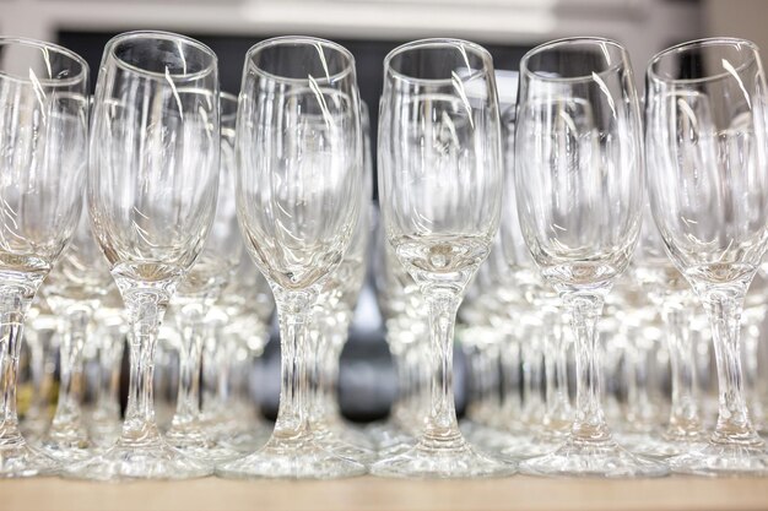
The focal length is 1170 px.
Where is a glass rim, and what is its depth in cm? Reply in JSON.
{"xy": [161, 37], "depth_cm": 51.7}
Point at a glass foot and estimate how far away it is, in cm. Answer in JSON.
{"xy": [292, 462], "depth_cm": 45.4}
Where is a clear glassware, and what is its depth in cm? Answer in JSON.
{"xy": [152, 212], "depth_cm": 48.6}
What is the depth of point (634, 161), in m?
0.511
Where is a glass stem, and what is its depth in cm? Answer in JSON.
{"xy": [729, 364], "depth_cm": 50.2}
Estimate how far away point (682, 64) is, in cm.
54.2
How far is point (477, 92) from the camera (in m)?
0.520
